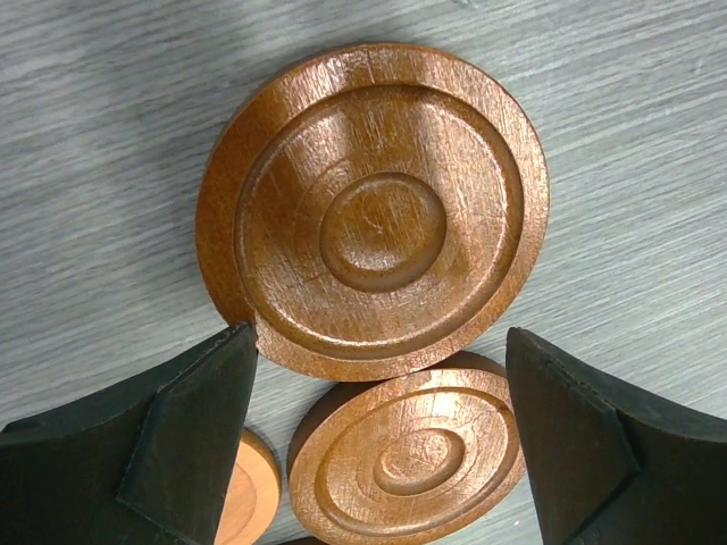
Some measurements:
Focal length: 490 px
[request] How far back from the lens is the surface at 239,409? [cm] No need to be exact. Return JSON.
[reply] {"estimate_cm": 13}
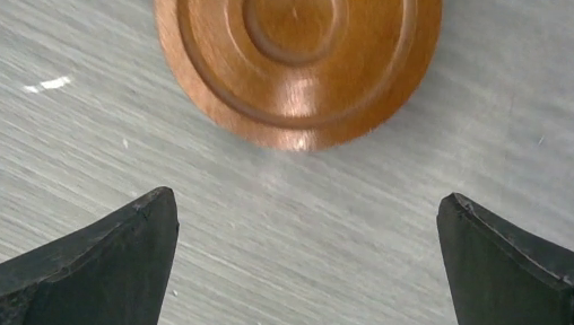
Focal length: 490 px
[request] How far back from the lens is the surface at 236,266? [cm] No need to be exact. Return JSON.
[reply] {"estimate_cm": 24}
